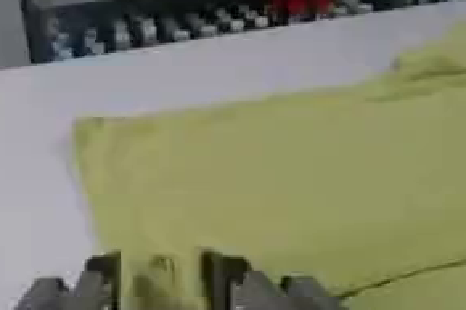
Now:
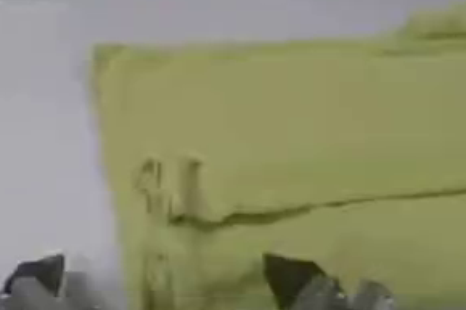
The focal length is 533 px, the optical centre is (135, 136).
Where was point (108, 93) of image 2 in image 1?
[95, 172]
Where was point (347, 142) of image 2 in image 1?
[367, 201]
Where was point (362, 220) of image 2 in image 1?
[410, 296]
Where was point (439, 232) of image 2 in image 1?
out of view
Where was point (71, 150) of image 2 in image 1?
[63, 244]
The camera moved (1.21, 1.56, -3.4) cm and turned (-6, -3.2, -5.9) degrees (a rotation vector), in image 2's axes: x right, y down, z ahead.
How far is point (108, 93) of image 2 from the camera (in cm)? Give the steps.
Match in image 1: (95, 172)
Lens distortion: small
Without the rotation = (95, 172) rotated by (6, 3.2, 5.9) degrees = (124, 113)
Parallax in y = 113 - 93 = 20 px
Pixels from centre = 113 - 136 = -23 px
Depth = (focal length * move down - pixels from centre * move ahead) / parallax = (533 * 1.56 - (-23) * (-3.4)) / 20 = (831.48 - 78.2) / 20 = 753.28 / 20 = 37.7 cm
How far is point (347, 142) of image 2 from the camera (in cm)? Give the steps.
Match in image 1: (367, 201)
Lens distortion: small
Without the rotation = (367, 201) rotated by (6, 3.2, 5.9) degrees = (396, 171)
Parallax in x = 396 - 347 = 49 px
Pixels from centre = 396 - 135 = 261 px
Depth = (focal length * move right - pixels from centre * move ahead) / parallax = (533 * 1.21 - 261 * (-3.4)) / 49 = (644.93 - (-887.4)) / 49 = 1532.33 / 49 = 31.3 cm
